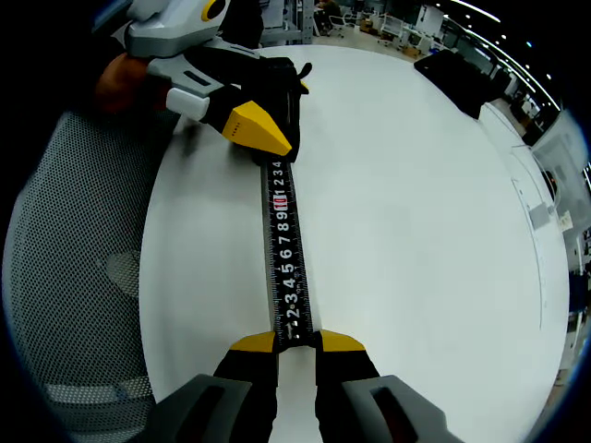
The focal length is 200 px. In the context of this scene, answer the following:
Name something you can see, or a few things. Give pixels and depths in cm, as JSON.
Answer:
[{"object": "dark numbered blade", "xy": [281, 249], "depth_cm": 12.3}]

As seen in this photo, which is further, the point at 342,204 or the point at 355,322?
the point at 342,204

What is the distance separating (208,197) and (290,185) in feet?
0.244

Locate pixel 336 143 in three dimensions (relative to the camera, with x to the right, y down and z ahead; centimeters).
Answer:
(3.9, -9.0, 17.7)

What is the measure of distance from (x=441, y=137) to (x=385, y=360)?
0.923ft

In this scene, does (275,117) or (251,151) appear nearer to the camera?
(275,117)

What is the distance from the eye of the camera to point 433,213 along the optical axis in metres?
0.156

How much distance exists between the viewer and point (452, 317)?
124 millimetres

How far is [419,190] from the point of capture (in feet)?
0.535

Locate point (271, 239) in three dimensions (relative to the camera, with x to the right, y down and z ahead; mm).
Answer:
(-16, 3, 124)

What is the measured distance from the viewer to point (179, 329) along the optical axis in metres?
0.120

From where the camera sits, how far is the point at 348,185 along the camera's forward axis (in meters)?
0.161

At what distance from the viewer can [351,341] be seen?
0.279 ft

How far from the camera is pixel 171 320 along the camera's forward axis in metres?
0.122

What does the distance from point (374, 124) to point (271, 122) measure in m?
0.137

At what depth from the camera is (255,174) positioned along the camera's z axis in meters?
0.164

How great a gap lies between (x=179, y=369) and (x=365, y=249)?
0.591 feet
